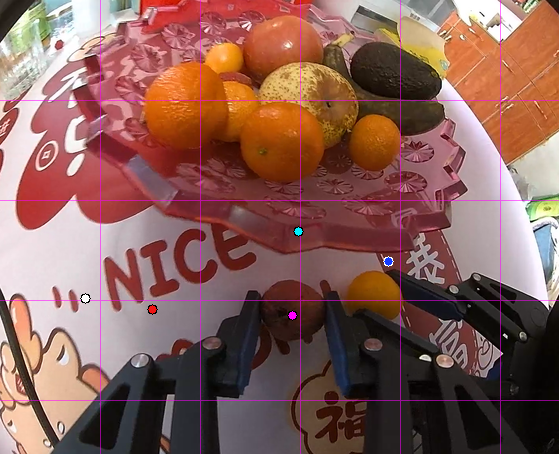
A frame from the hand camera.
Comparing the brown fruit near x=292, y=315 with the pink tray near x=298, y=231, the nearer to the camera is the pink tray.
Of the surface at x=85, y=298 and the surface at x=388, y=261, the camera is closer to the surface at x=85, y=298.
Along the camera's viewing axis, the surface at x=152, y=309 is 11.5 cm out.
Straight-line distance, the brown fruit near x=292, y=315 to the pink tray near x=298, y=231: 4.7 cm.
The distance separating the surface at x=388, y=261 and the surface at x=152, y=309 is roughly 16.4 cm.
